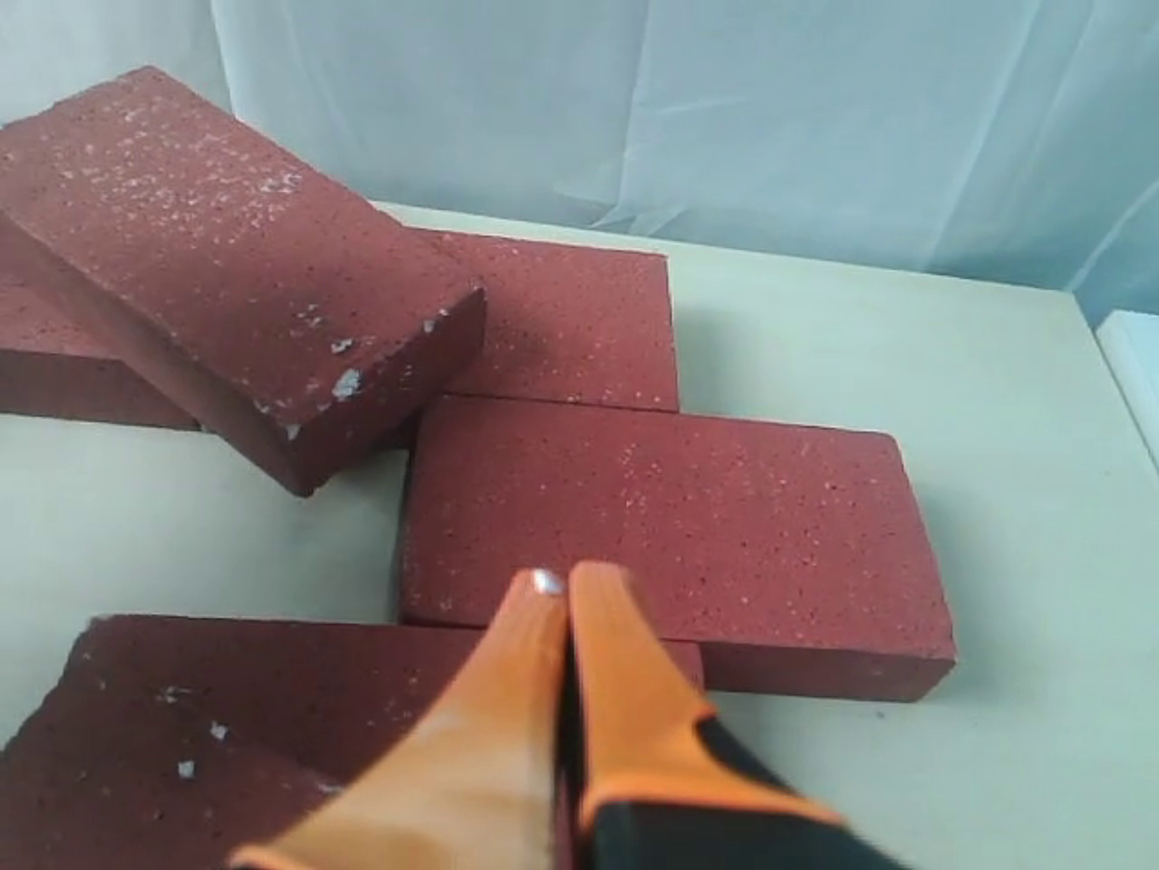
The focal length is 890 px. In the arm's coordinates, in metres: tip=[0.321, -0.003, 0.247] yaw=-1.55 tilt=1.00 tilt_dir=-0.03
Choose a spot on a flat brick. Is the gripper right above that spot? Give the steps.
Flat brick: at (670, 537)
Going straight down, the gripper lands: below the picture
Offset right in the picture ≈ 0.069 m
Offset up in the picture ≈ 0.143 m
Picture right, in the arm's axes = (cos(yaw), sin(yaw)) = (cos(-1.55), sin(-1.55)) = (0.021, -1.000)
Picture up, in the arm's axes = (-sin(yaw), cos(yaw)) = (1.000, 0.021)
Move = offset right × picture right + offset up × picture up = 0.069 × (0.021, -1.000) + 0.143 × (1.000, 0.021) = (0.144, -0.066) m
New position = tip + move = (0.321, -0.003) + (0.144, -0.066) = (0.465, -0.069) m
Length of the move = √(0.144² + (-0.066)²) = 0.158 m
Lined up (within 0.02 m)? 0.158 ≥ 0.02, so no
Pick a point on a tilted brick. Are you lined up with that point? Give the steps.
Tilted brick: at (216, 254)
Going straight down, the gripper lands: below the picture
Offset right in the picture ≈ -0.142 m
Offset up in the picture ≈ 0.243 m
Picture right, in the arm's axes = (cos(yaw), sin(yaw)) = (cos(-1.55), sin(-1.55)) = (0.021, -1.000)
Picture up, in the arm's axes = (-sin(yaw), cos(yaw)) = (1.000, 0.021)
Move = offset right × picture right + offset up × picture up = -0.142 × (0.021, -1.000) + 0.243 × (1.000, 0.021) = (0.240, 0.147) m
New position = tip + move = (0.321, -0.003) + (0.240, 0.147) = (0.561, 0.144) m
Length of the move = √(0.240² + 0.147²) = 0.281 m
Lined up (within 0.02 m)? 0.281 ≥ 0.02, so no
